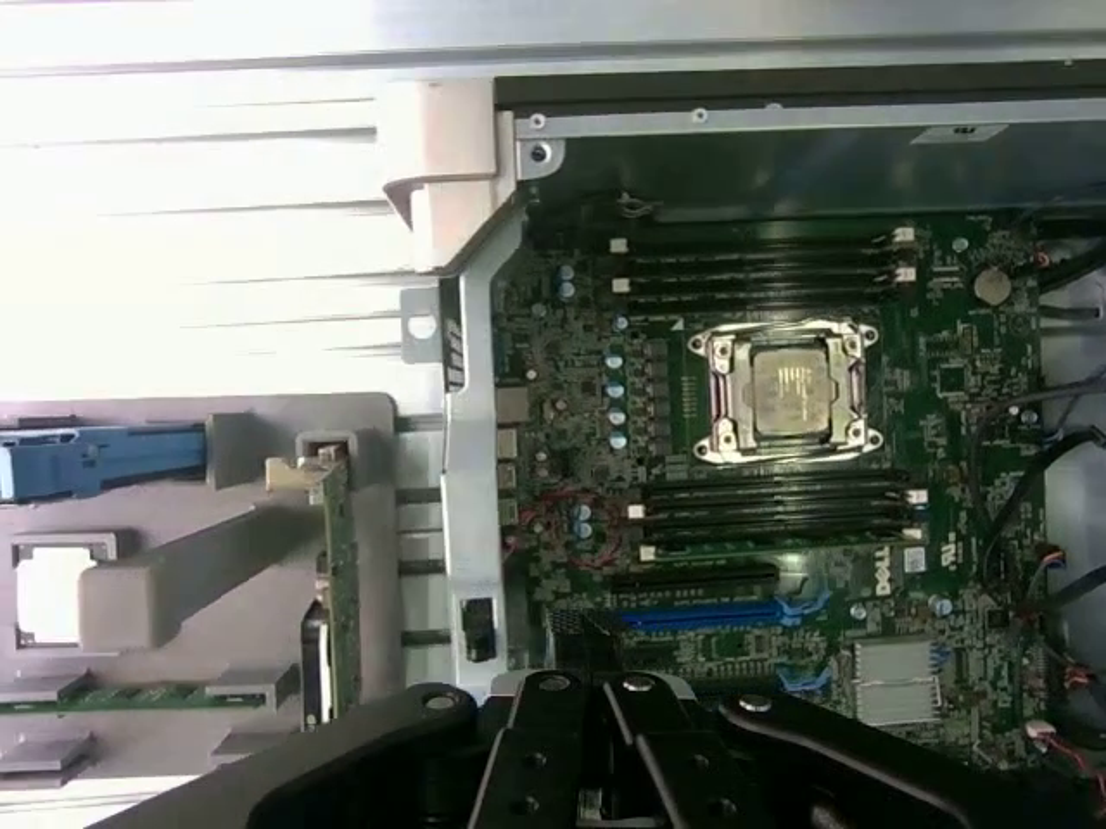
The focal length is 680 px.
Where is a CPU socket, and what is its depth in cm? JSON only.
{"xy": [788, 389], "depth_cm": 35.2}
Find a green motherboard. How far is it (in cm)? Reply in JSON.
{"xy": [738, 405], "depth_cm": 35.4}
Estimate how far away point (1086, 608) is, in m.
0.38
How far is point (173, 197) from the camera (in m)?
0.37
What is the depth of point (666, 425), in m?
0.35
